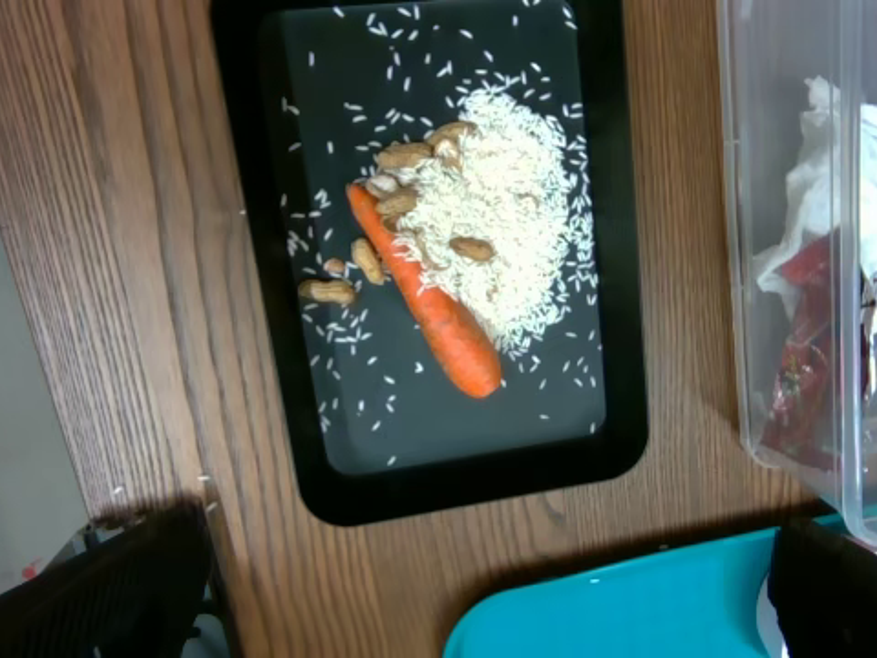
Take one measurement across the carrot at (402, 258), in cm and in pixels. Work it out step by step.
True size ≈ 12.8 cm
Opposite edges: (353, 185), (491, 392)
Size in the image = sqrt((491 - 353)^2 + (392 - 185)^2) = 249 px
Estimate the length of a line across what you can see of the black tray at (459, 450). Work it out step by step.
True size ≈ 20.5 cm
Opposite edges: (258, 264), (635, 236)
Size in the image = sqrt((635 - 258)^2 + (264 - 236)^2) = 378 px
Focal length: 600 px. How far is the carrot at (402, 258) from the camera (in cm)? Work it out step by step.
Depth = focal length * true size / size in the image = 600 * 12.8 / 249 = 30.8 cm
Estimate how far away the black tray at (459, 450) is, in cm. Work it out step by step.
Depth = focal length * true size / size in the image = 600 * 20.5 / 378 = 32.5 cm
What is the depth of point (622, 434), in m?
0.359
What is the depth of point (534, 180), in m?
0.318
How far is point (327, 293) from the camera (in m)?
0.311
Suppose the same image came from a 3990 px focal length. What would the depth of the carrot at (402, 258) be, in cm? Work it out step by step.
Depth = focal length * true size / size in the image = 3990 * 12.8 / 249 = 205.1 cm
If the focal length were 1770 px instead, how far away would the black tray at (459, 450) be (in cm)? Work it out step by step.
Depth = focal length * true size / size in the image = 1770 * 20.5 / 378 = 96.0 cm
